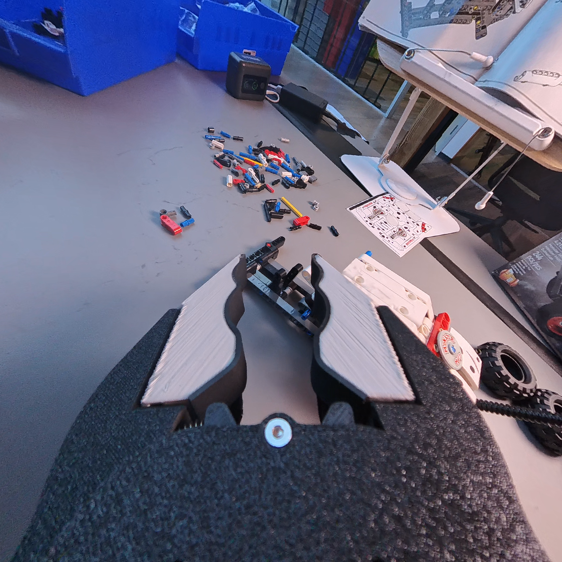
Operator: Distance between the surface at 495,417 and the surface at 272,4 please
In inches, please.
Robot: 267.0
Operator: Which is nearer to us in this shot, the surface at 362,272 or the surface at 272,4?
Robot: surface at 362,272
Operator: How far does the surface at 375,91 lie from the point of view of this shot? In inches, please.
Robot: 152.8
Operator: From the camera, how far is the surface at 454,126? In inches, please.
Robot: 117.0
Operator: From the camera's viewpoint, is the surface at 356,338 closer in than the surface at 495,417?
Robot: yes
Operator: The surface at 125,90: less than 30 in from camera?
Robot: yes
